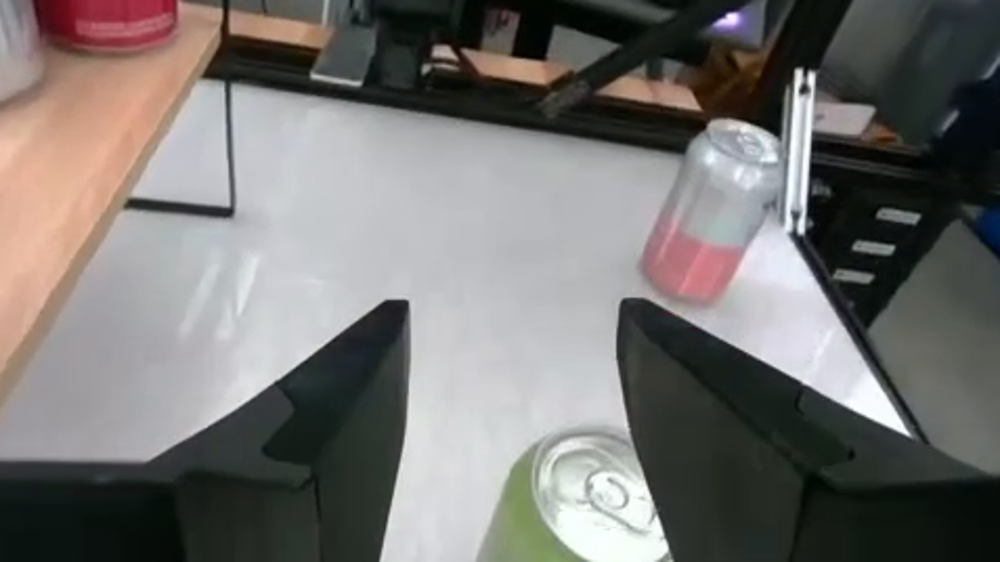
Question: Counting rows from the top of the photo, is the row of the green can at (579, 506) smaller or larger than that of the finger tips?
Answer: larger

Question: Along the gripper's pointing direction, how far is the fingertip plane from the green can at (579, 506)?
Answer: approximately 2.9 inches

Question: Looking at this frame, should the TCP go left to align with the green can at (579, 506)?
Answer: no

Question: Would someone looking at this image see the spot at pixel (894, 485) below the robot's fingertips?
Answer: yes

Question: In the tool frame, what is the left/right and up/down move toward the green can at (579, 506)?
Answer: right by 1.2 inches, down by 4.2 inches

